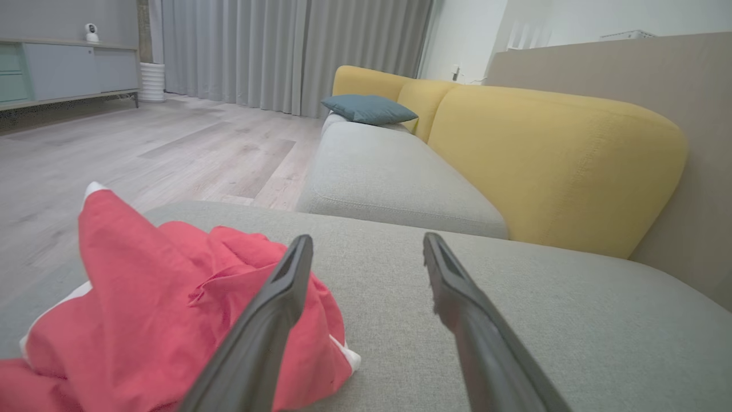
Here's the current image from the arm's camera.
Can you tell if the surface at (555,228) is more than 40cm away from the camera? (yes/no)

yes

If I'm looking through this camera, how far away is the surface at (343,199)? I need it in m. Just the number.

0.668

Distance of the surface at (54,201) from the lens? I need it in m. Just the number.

0.988

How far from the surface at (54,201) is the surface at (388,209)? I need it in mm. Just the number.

1264

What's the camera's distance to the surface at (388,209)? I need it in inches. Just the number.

26.6

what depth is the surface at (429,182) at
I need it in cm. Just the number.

80.3

